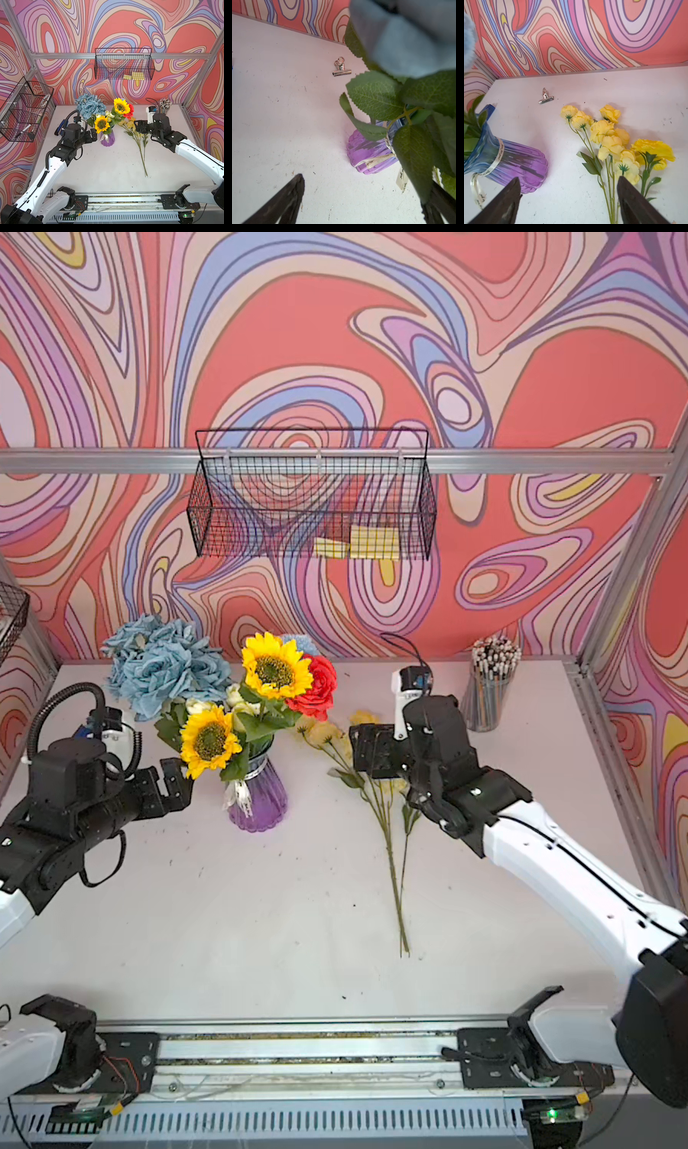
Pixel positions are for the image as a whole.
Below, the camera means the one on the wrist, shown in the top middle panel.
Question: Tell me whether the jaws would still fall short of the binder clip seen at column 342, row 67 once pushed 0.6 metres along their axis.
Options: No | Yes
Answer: No

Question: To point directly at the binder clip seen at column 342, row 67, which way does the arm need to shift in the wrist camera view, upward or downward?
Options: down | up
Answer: up

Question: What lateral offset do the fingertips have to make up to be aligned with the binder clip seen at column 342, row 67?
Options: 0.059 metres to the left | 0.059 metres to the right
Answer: 0.059 metres to the left

